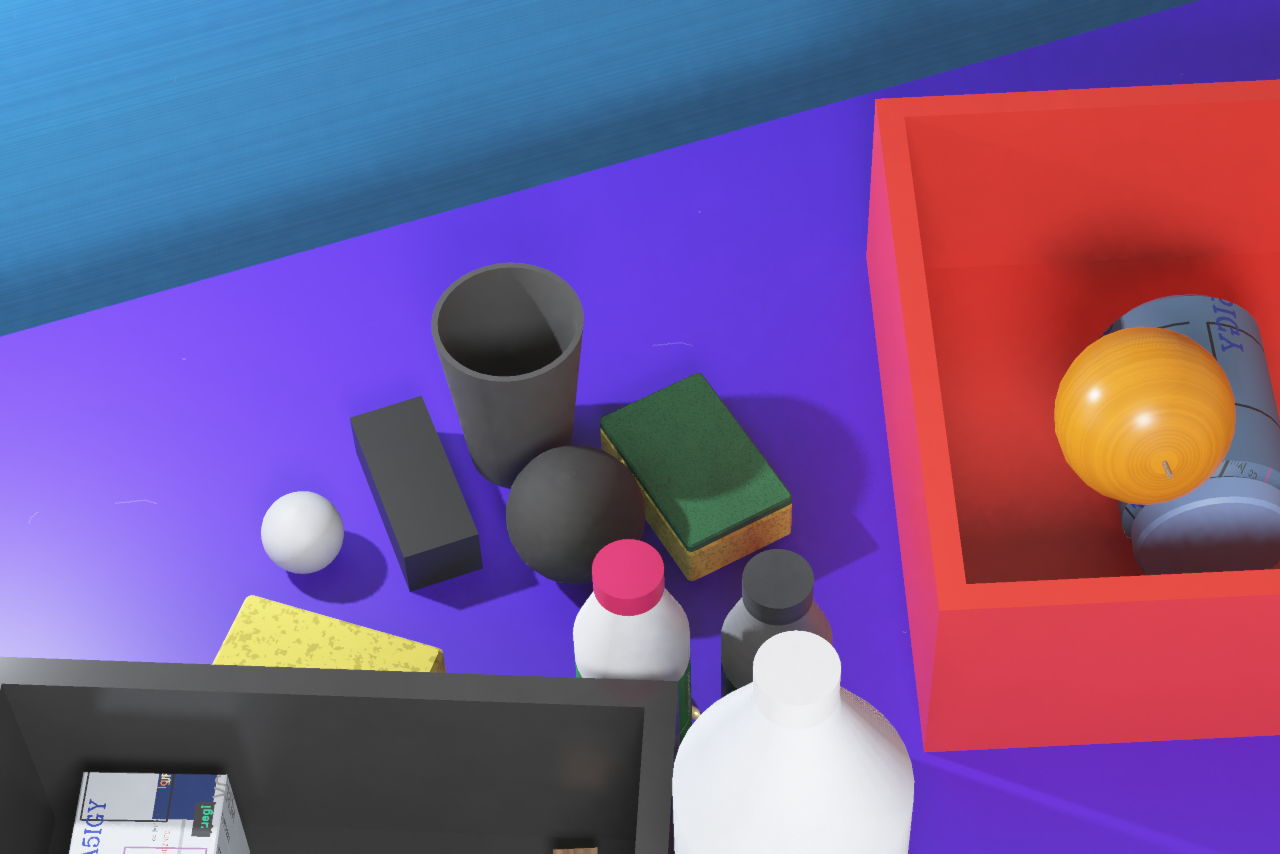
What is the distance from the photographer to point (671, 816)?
44.93 inches

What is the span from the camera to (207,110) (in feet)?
5.122

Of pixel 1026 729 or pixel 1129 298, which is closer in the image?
pixel 1026 729

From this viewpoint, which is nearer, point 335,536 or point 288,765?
point 288,765

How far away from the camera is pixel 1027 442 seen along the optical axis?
138.1 cm

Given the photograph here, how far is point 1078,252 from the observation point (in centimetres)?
144.4

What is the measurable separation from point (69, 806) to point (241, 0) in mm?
476

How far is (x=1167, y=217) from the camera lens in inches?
56.07

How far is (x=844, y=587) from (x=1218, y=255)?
0.287 meters

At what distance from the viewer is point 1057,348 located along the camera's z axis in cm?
141.6

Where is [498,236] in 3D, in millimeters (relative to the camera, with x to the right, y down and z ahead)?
(-75, -101, 1475)

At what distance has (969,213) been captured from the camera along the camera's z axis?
1416 millimetres

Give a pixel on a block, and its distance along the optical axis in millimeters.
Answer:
[416, 493], 1340 millimeters

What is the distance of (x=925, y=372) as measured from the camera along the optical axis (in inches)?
49.65

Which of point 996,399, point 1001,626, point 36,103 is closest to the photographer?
point 1001,626

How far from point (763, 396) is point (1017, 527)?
0.148m

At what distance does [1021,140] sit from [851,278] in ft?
0.420

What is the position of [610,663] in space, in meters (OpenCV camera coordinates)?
(-0.013, 0.100, 1.174)
